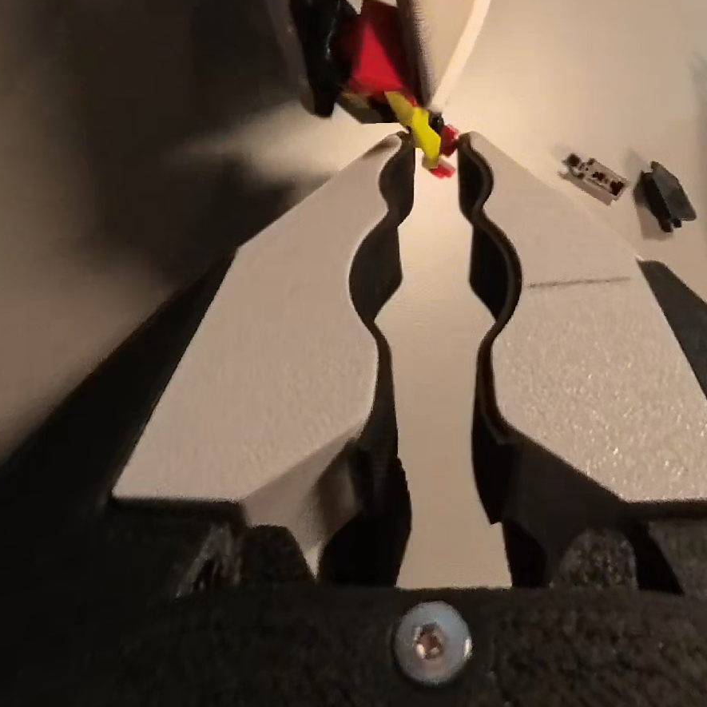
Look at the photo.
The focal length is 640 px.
> What's the camera's distance to the assembly at column 369, row 60?
about 110 millimeters
> How far back from the lens is the small grey plate at column 593, row 176?
about 195 millimeters
> What's the as-the-crow-flies distance from the assembly at column 369, row 60 to the small grey plate at column 593, row 176?
about 115 millimeters
> Estimate the depth separation of pixel column 534, row 73 relative to pixel column 243, row 319.
about 106 millimeters
> How far away does pixel column 284, row 575 sit from the point where this was shot?
about 66 millimeters
> If I'm looking through this camera, how far away is pixel column 181, row 477?
about 75 millimeters
